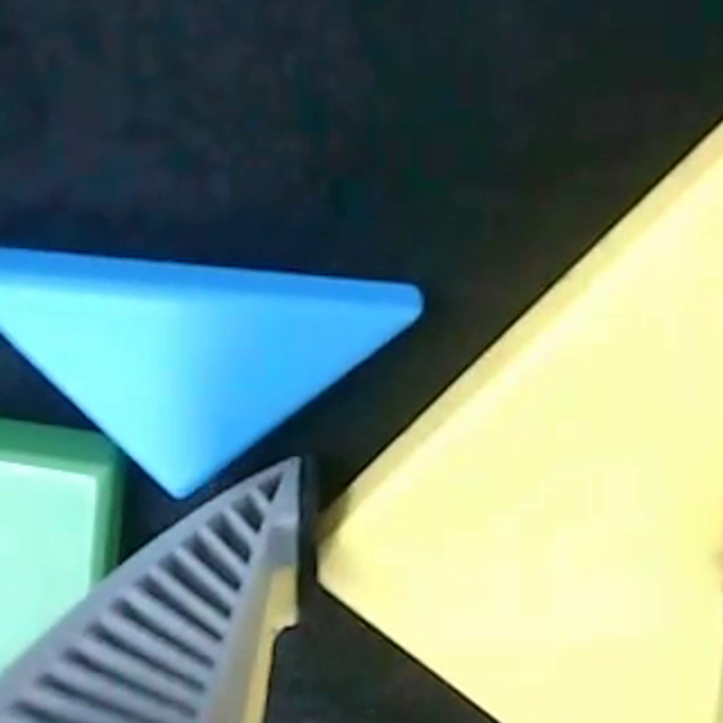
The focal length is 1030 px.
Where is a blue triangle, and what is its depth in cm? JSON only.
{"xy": [188, 360], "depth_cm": 10.0}
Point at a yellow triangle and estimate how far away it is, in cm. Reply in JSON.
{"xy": [534, 541], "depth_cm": 11.0}
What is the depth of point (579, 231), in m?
0.10
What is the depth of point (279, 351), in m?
0.10
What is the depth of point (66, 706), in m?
0.09
